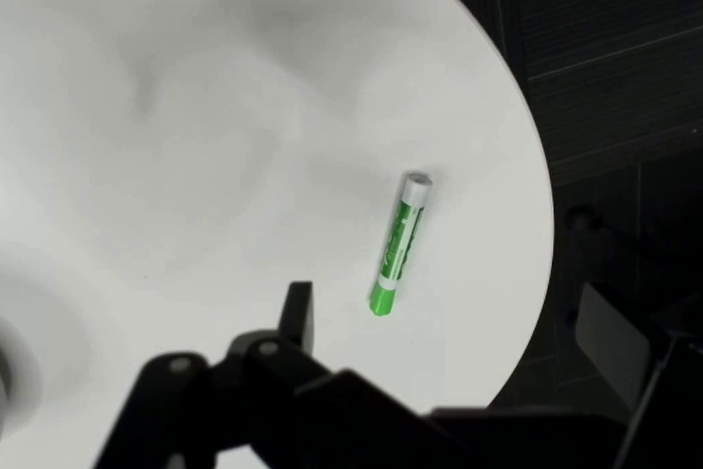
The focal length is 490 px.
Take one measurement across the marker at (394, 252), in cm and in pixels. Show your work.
Real size ~ 11.8 cm
Endpoints: (375, 314), (421, 173)
Apparent size = sqrt((421 - 375)**2 + (314 - 173)**2) = 148 px
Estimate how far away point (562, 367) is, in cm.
161.6
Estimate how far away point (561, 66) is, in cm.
113.4
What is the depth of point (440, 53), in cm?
31.5
